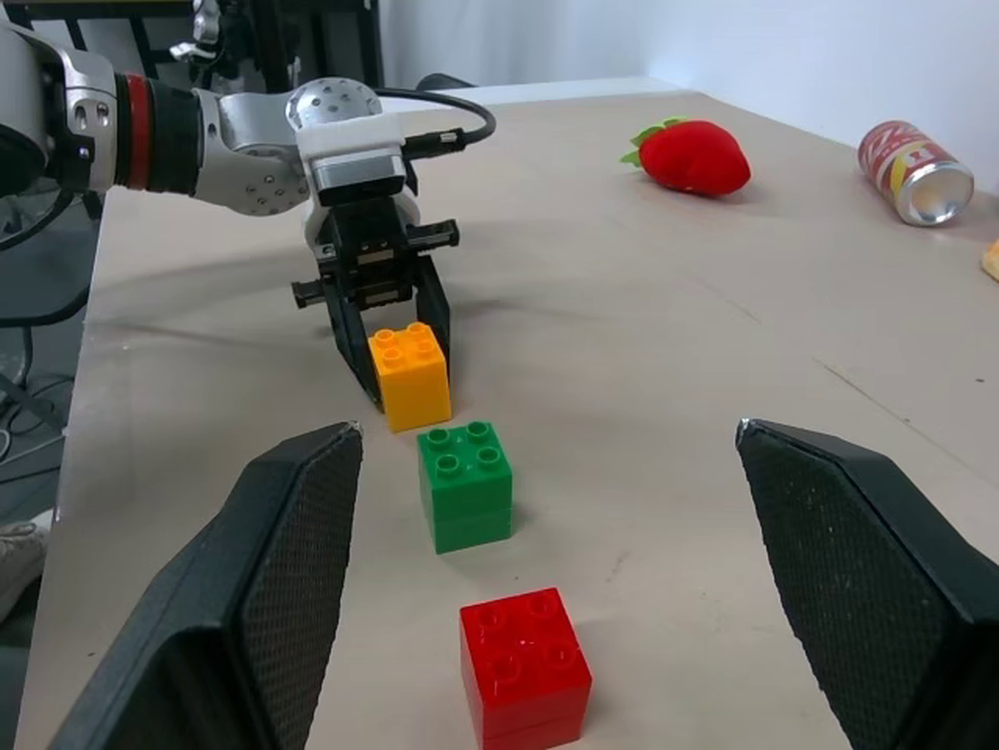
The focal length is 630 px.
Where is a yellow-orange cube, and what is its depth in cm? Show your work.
Pixel: (411, 366)
Edges: (379, 383), (445, 368)
Apparent size = √((445 − 379)² + (383 − 368)²) = 68 px
Real size ≈ 3.0 cm
Depth = focal length × real size ÷ apparent size = 630 × 3.0 ÷ 68 = 27.8 cm
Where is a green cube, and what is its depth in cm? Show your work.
Pixel: (465, 475)
Edges: (457, 428), (477, 543)
Apparent size = √((477 − 457)² + (543 − 428)²) = 117 px
Real size ≈ 4.6 cm
Depth = focal length × real size ÷ apparent size = 630 × 4.6 ÷ 117 = 24.8 cm
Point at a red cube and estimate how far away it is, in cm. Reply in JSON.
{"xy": [525, 671], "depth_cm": 16.6}
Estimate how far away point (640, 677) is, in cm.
20.2
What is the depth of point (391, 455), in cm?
28.6
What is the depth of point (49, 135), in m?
0.29
